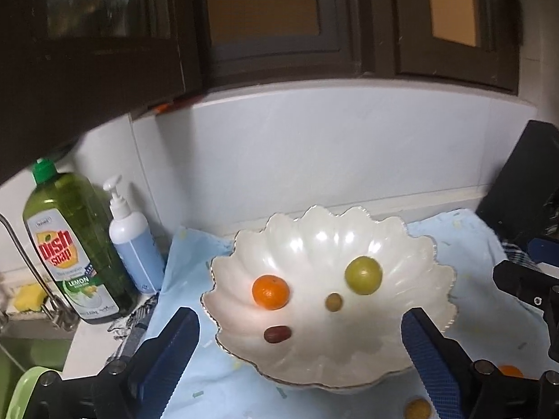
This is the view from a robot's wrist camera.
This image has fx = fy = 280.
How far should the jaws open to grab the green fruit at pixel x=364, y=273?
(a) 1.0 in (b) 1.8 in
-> b
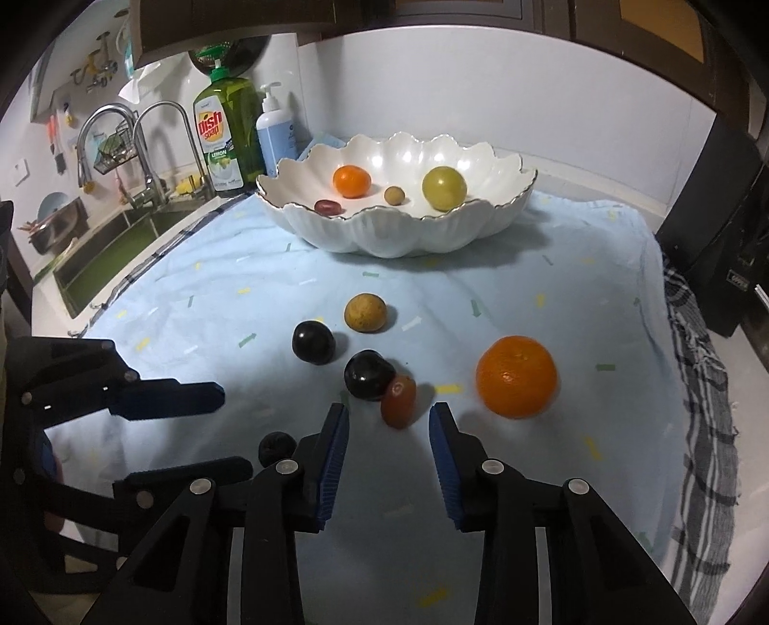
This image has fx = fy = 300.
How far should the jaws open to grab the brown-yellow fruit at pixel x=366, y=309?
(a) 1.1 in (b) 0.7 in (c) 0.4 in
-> a
